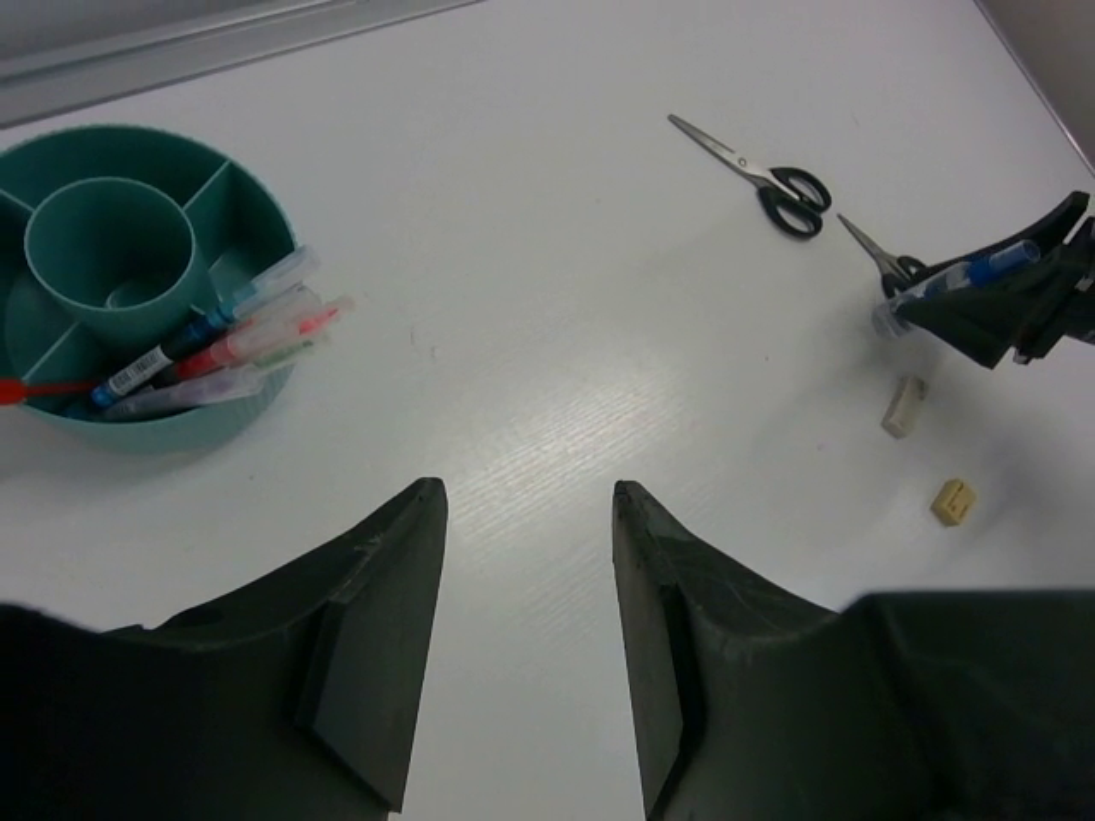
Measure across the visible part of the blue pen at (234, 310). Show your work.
Real span: about 12.3 cm
Opposite edges: (96, 405), (315, 255)
Span in the image = sqrt((315 - 96)^2 + (405 - 255)^2) = 265 px
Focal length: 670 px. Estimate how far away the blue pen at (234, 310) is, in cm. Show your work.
Distance = focal length * real span / span in the image = 670 * 12.3 / 265 = 31.1 cm
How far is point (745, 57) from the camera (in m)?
0.588
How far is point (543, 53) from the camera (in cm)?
52.1
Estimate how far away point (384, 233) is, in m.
0.445
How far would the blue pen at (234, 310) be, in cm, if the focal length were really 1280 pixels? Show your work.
Distance = focal length * real span / span in the image = 1280 * 12.3 / 265 = 59.4 cm
